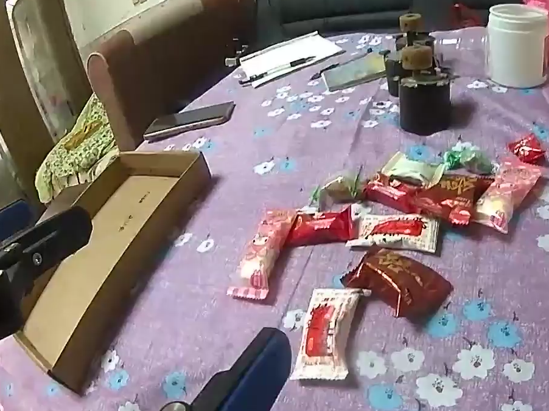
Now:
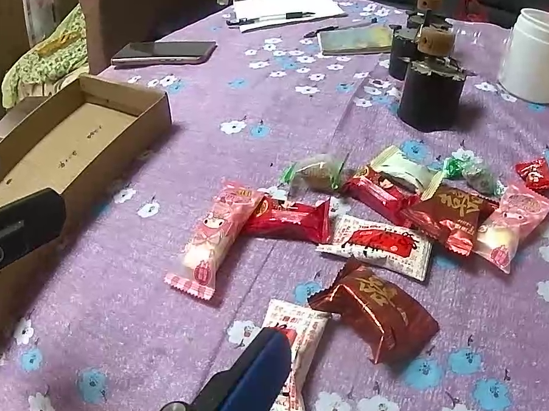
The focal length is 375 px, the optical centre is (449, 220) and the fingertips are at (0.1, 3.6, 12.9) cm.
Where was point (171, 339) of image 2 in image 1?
[237, 336]
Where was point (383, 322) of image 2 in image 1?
[399, 284]
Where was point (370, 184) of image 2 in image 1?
[382, 186]
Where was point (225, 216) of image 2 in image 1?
[269, 234]
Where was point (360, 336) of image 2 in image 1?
[388, 304]
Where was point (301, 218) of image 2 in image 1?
[330, 223]
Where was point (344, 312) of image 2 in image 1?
[370, 284]
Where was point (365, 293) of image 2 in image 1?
[383, 265]
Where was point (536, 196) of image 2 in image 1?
[528, 166]
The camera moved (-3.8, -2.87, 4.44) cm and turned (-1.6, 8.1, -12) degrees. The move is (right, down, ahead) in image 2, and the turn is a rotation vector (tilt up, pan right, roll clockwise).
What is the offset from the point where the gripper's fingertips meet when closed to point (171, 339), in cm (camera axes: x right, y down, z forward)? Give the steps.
Same point in image 1: (237, 336)
Lens distortion: too large to triangulate
Depth ≈ 16.8 cm
Right of the camera ≈ -16.4 cm
Down from the camera ≈ 7.0 cm
Offset = (right, down, depth) - fingertips = (-16.4, 7.0, 16.8) - (0.1, 3.6, 12.9) = (-16.5, 3.4, 3.9) cm
Between the fingers? no
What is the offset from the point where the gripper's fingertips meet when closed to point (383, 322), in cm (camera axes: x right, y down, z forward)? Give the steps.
Same point in image 1: (399, 284)
Lens distortion: small
Corrected for the turn = (399, 284) rotated by (1.6, -8.1, 12) degrees = (333, 257)
Parallax in y = 257 - 322 = -65 px
Pixels from centre = 257 - 220 = 37 px
Depth = (focal length · move down - pixels from centre · move ahead) / parallax = (375 · (-2.87) - 37 · 4.44) / (-65) = (-1076.25 - 164.28) / (-65) = -1240.53 / (-65) = 19.1 cm
Right of the camera ≈ -3.5 cm
Down from the camera ≈ 5.4 cm
Offset = (right, down, depth) - fingertips = (-3.5, 5.4, 19.1) - (0.1, 3.6, 12.9) = (-3.6, 1.8, 6.2) cm
Between the fingers? no
